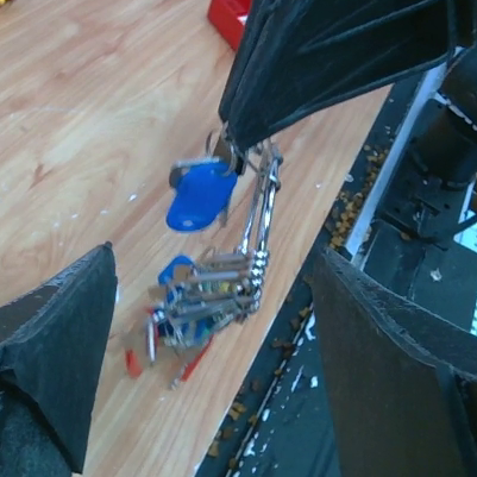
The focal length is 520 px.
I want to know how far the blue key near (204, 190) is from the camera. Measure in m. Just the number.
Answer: 0.198
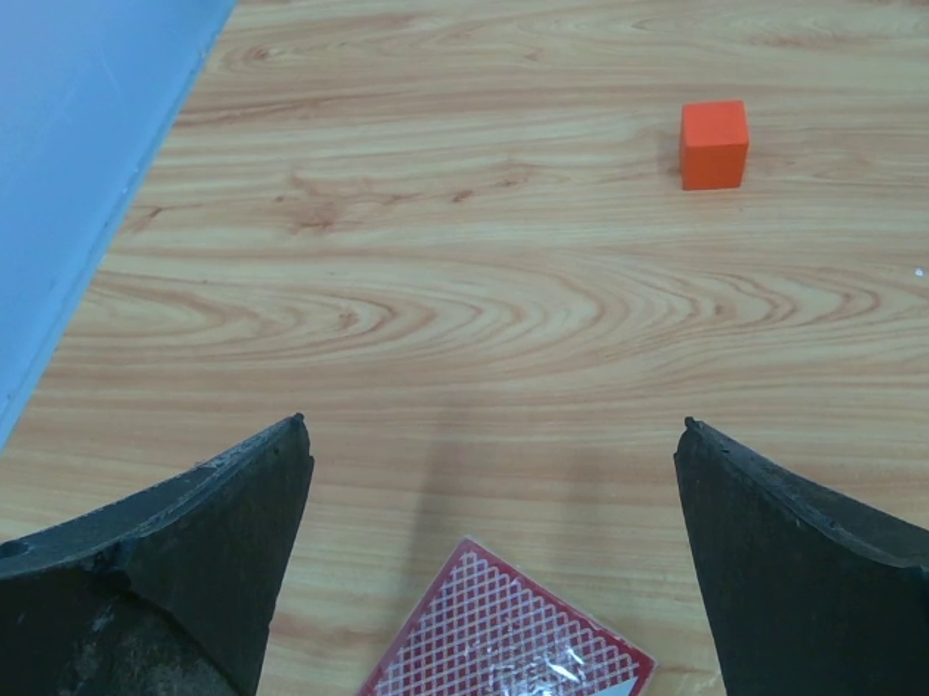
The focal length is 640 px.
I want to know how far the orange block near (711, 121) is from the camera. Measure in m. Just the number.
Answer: 0.254
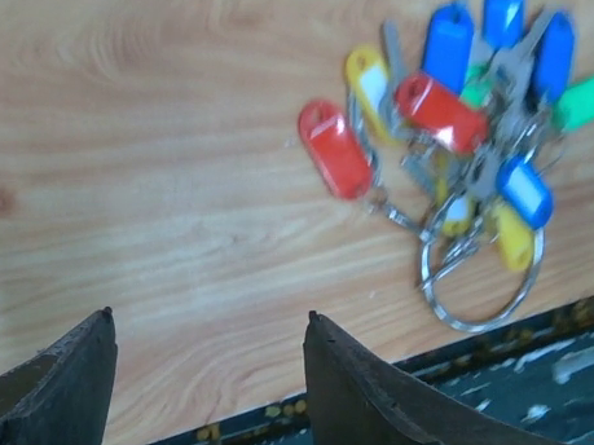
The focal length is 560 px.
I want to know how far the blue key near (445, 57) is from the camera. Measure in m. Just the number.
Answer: 0.265
